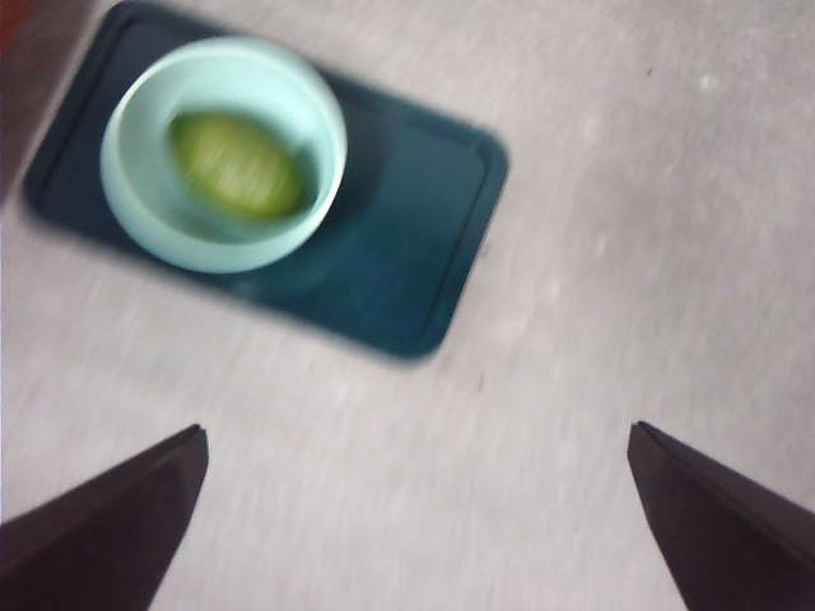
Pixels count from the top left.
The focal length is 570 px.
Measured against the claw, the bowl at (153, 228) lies left.
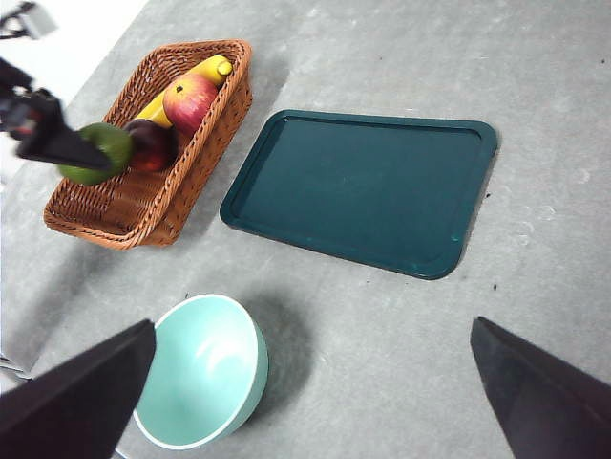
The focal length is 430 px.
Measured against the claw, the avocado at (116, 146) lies left.
